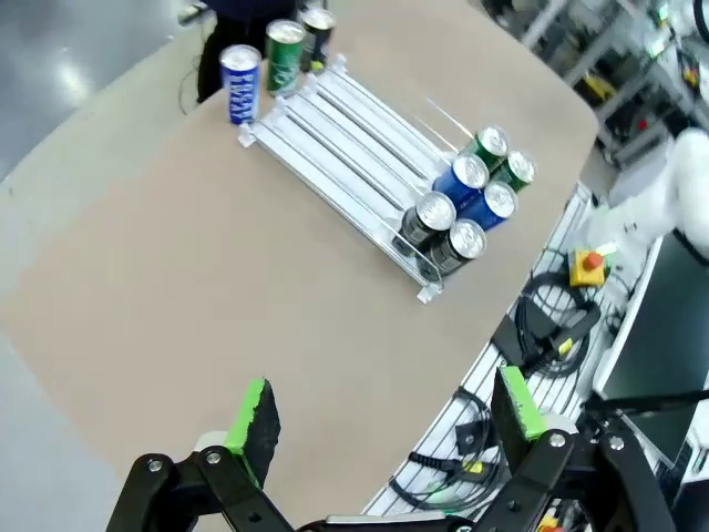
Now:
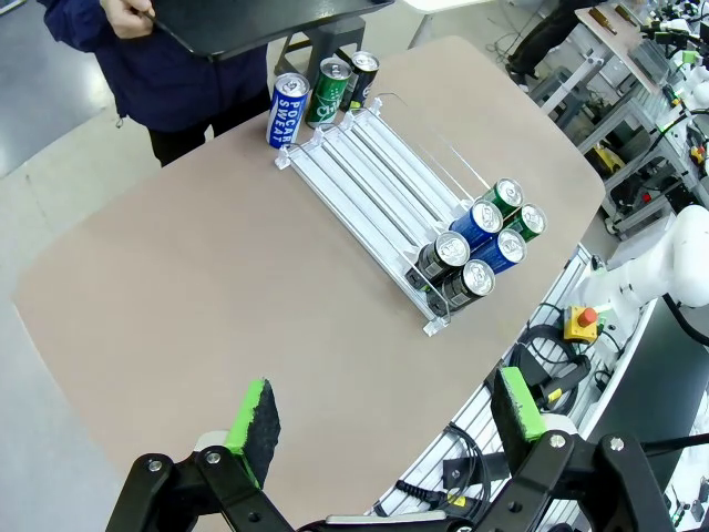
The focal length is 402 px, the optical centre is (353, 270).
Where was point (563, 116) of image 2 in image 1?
[546, 48]
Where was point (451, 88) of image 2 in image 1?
[421, 33]
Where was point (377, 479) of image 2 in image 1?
[384, 460]
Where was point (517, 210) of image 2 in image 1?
[504, 159]
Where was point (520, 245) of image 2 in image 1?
[510, 197]
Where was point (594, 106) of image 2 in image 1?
[578, 35]
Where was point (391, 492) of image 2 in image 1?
[405, 466]
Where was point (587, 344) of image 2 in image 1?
[595, 288]
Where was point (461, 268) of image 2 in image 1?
[447, 232]
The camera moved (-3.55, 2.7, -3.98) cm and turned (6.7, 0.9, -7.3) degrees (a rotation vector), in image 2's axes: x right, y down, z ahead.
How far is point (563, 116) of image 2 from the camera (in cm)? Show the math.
Same point in image 1: (546, 48)
Lens distortion: too large to triangulate
Estimated depth ≈ 210.4 cm
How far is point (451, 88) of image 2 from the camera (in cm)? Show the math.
Same point in image 1: (421, 33)
Lens distortion: too large to triangulate
Estimated depth ≈ 85.0 cm
